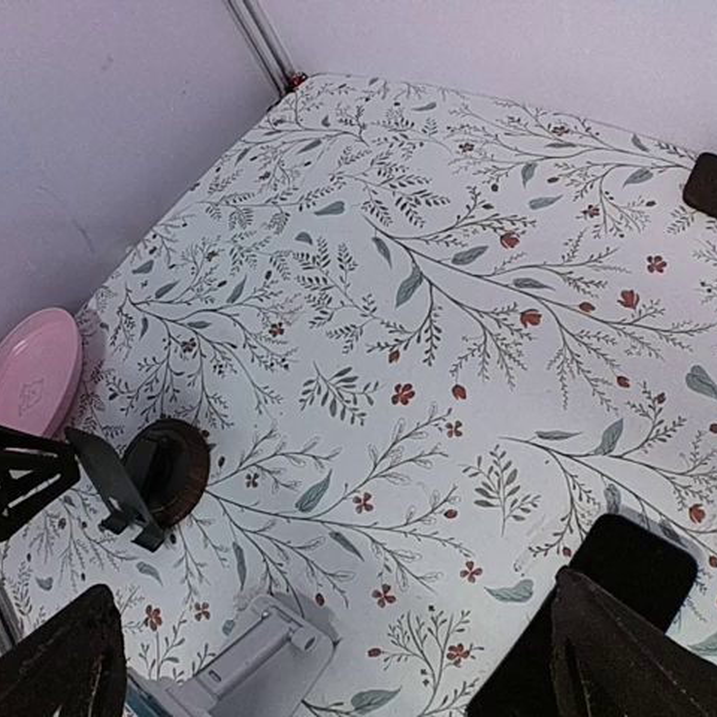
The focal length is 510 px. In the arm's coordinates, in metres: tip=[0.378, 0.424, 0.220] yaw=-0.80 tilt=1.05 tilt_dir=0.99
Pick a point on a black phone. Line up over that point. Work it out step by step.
Black phone: at (638, 566)
Spot straight below the gripper: (468, 627)
Offset right in the picture ≈ 0.101 m
Offset up in the picture ≈ 0.016 m
Picture right, in the arm's axes = (cos(yaw), sin(yaw)) = (cos(-0.80), sin(-0.80)) = (0.697, -0.717)
Picture up, in the arm's axes = (-sin(yaw), cos(yaw)) = (0.717, 0.697)
Move = offset right × picture right + offset up × picture up = 0.101 × (0.697, -0.717) + 0.016 × (0.717, 0.697) = (0.082, -0.061) m
Goal = tip + move = (0.378, 0.424) + (0.082, -0.061) = (0.460, 0.363) m
Length of the move = √(0.082² + (-0.061)²) = 0.102 m
Lined up before the move (within 0.02 m)? 0.102 ≥ 0.02, so no
